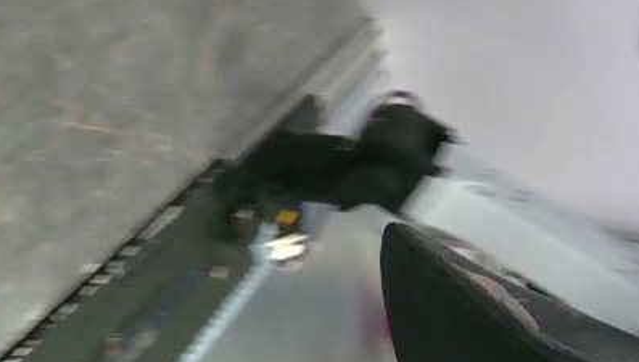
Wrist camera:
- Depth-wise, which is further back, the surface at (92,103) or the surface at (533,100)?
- the surface at (533,100)
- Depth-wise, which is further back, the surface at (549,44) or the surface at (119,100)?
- the surface at (549,44)
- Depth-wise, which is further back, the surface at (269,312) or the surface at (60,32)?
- the surface at (269,312)
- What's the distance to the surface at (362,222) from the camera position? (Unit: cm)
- about 88.1 cm
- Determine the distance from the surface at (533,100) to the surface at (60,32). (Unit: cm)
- about 62.0 cm
